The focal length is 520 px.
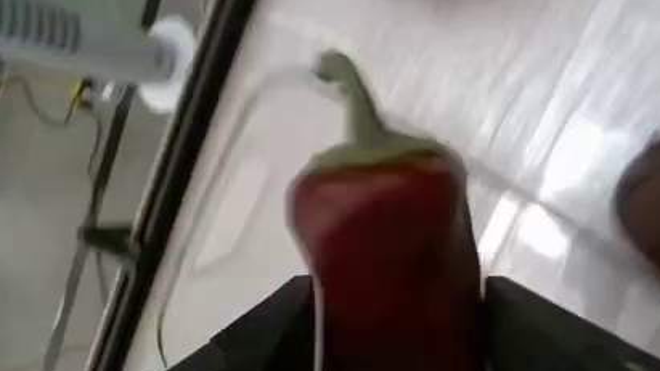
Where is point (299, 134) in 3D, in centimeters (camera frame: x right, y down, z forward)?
(-2.0, -3.4, 35.2)

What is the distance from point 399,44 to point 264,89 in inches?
4.15

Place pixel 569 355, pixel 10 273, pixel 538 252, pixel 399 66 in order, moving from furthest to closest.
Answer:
pixel 10 273 > pixel 399 66 > pixel 538 252 > pixel 569 355

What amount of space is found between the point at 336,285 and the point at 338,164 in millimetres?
21

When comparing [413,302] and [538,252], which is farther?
[538,252]

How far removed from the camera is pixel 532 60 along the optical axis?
0.27 meters

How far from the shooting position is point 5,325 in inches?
91.29

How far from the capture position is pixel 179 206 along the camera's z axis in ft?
1.35

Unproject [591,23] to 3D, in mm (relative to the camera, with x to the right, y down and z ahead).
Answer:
(130, -81, 256)

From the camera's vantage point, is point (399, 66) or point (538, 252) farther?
point (399, 66)

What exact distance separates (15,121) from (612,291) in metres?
2.63

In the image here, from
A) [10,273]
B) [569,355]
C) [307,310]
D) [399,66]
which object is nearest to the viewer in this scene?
[569,355]

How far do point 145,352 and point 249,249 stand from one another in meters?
0.14

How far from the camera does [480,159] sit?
0.28 metres

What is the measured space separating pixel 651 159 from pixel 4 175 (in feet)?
8.91

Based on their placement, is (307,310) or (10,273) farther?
(10,273)

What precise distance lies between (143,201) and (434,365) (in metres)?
0.37

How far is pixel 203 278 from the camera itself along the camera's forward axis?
0.39 meters

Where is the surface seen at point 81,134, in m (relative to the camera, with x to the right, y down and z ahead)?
(-0.964, -0.198, 2.067)

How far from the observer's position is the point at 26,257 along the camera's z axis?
225.5 cm

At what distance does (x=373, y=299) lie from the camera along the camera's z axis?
88 mm

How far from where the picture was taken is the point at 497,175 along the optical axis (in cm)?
27.7

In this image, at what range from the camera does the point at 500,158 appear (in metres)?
0.28
